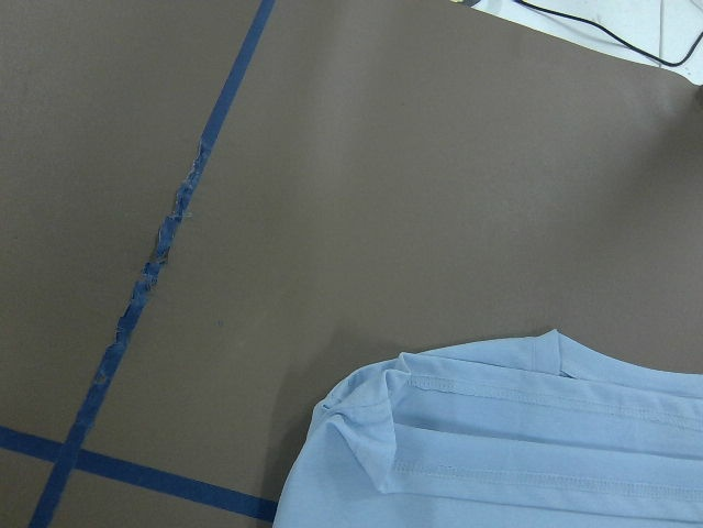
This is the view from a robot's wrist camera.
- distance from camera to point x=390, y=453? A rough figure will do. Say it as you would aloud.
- Twenty-nine centimetres
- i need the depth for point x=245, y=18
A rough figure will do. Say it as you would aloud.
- Thirty-eight centimetres
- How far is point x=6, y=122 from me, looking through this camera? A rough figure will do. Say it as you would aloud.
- Thirty-three centimetres
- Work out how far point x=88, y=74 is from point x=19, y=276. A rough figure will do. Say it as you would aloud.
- Fifteen centimetres
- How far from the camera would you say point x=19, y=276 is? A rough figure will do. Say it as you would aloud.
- Thirty centimetres
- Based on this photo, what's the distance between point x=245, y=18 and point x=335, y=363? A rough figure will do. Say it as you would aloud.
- Twenty-seven centimetres
